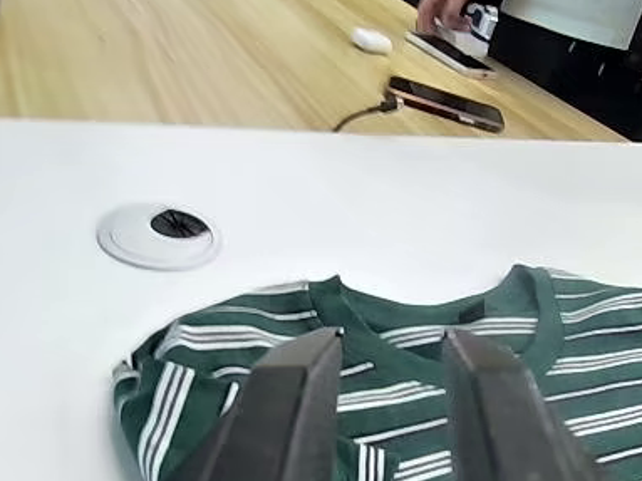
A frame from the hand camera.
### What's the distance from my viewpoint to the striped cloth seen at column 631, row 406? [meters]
Roughly 0.237m.

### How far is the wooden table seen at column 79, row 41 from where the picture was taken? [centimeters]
Roughly 47.7cm.

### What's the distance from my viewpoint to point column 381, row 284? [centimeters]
Roughly 28.8cm.

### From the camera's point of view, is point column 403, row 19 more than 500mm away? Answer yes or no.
Yes.

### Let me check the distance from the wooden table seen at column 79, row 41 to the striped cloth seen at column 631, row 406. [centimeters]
Roughly 50.1cm.

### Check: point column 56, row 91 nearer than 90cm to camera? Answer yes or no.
Yes.

